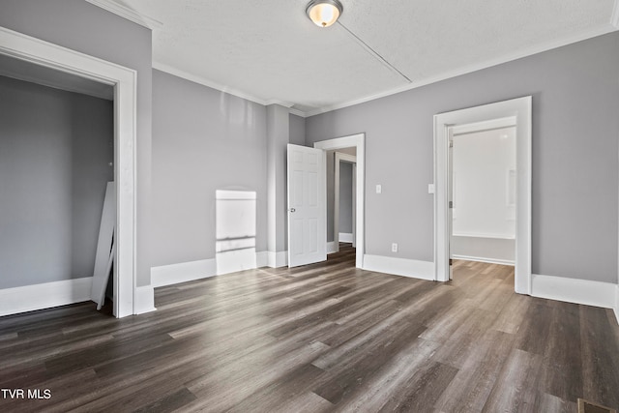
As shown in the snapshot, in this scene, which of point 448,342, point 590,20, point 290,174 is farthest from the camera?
point 290,174

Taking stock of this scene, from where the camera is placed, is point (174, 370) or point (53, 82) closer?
point (174, 370)

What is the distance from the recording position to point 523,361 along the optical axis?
1954 mm

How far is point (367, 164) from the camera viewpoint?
4.80 metres

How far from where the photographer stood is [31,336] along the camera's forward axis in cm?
231

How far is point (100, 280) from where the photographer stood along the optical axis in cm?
314

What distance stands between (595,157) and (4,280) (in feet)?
19.1

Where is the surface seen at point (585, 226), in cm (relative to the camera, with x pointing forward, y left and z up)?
(305, -281, -21)

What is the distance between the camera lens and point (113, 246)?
290 centimetres

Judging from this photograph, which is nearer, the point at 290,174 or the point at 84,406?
the point at 84,406

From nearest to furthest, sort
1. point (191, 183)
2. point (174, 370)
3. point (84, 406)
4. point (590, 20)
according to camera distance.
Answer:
1. point (84, 406)
2. point (174, 370)
3. point (590, 20)
4. point (191, 183)

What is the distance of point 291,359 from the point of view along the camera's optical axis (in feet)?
6.49

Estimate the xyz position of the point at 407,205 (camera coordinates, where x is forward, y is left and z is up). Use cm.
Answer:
(435, -142, 1)

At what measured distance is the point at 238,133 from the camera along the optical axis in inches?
181

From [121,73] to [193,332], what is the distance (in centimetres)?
235

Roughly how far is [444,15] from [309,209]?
327 centimetres

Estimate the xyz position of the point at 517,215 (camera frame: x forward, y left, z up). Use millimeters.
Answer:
(3420, -2376, -99)

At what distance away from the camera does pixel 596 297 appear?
2.97 m

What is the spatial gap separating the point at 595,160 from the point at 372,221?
8.64ft

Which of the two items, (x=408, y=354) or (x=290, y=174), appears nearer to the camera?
(x=408, y=354)

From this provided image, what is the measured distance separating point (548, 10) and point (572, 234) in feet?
7.11

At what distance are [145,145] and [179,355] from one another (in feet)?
6.30

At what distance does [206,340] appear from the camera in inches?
88.7
